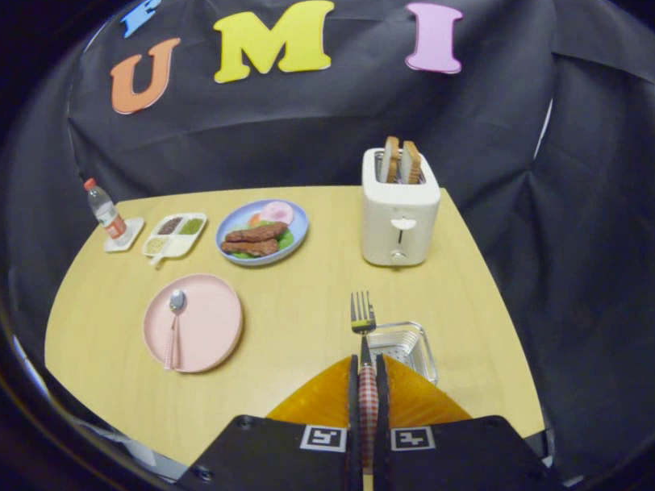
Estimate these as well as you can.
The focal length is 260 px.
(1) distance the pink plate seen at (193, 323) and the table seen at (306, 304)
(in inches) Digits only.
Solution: 8.3
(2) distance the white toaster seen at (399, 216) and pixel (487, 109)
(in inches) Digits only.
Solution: 25.2
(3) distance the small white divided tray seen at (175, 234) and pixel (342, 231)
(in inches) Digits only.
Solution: 16.8
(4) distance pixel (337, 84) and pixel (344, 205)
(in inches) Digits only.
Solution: 16.7
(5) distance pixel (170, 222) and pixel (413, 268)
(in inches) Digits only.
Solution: 24.9
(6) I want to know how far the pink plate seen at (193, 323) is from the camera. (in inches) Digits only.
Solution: 15.5
